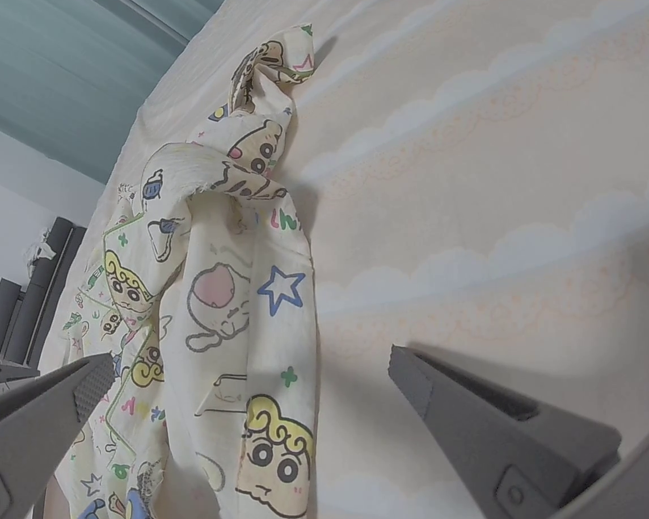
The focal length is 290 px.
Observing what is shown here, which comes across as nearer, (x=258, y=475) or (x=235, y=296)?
(x=258, y=475)

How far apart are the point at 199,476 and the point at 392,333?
12.7 cm

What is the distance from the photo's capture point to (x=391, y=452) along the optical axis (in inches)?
3.73

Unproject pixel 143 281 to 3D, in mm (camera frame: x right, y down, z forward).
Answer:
(-106, 16, 153)

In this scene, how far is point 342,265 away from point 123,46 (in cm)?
177.7

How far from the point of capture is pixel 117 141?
165.2 cm

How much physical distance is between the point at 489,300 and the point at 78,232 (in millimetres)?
2653

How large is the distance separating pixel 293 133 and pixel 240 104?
0.206 feet

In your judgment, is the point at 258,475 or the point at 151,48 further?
the point at 151,48

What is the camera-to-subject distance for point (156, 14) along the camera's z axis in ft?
3.12

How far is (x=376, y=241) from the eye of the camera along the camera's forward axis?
0.13m

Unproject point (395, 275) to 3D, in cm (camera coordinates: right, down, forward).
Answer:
(2.8, 0.7, 11.8)

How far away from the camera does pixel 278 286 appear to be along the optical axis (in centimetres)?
14.7

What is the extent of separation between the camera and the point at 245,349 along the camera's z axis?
0.438ft

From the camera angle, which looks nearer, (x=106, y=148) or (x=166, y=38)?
(x=166, y=38)

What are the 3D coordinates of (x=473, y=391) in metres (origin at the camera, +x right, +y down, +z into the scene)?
(0.038, 0.033, 0.071)

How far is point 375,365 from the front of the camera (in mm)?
111

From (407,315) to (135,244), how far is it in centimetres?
14.4

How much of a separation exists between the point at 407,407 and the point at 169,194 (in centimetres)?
13.0

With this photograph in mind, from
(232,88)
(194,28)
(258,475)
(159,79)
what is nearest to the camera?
(258,475)

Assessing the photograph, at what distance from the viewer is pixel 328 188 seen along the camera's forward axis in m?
0.16

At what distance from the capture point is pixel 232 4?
63.3 cm

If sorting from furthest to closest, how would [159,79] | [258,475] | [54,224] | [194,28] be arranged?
[54,224]
[159,79]
[194,28]
[258,475]
